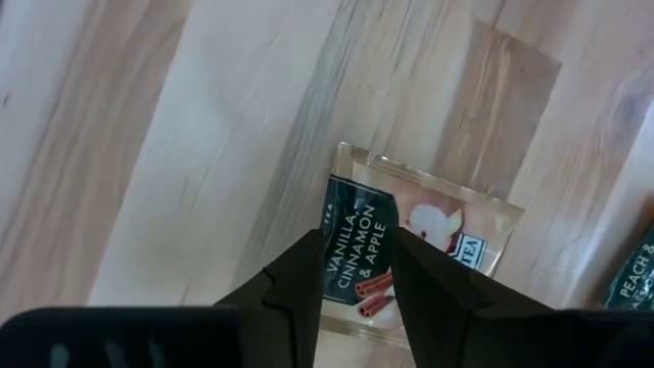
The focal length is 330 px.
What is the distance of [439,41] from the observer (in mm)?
118

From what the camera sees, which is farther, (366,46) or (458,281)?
(366,46)

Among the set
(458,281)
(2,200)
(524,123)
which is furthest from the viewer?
(524,123)

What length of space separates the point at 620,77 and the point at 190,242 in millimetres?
175

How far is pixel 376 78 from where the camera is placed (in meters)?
0.12

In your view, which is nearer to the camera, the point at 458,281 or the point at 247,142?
the point at 458,281

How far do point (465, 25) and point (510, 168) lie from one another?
56mm

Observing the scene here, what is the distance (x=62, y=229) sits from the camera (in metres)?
0.11

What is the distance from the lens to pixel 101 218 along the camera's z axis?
10.9 cm

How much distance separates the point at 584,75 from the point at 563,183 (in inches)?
1.68

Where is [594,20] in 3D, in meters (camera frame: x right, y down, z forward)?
(0.102, -0.064, 0.126)

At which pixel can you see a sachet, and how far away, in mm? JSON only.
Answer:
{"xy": [450, 230], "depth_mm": 125}

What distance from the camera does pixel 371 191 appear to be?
120 millimetres

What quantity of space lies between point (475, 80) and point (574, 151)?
51 millimetres

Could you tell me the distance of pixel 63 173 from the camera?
106 millimetres

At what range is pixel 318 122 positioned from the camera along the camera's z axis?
11.5cm

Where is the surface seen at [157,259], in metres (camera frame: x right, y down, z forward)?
(-0.059, 0.024, 0.112)

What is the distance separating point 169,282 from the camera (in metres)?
0.11
